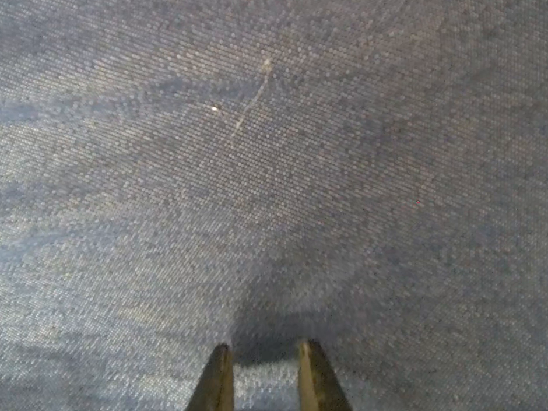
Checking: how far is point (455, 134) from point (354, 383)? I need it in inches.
2.6 in

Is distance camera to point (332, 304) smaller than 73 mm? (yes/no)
no

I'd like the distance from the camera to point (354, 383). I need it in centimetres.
11.2 cm

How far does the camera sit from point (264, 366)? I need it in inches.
4.6 in

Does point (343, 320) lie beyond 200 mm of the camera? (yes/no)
no

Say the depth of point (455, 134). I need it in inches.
3.3 in

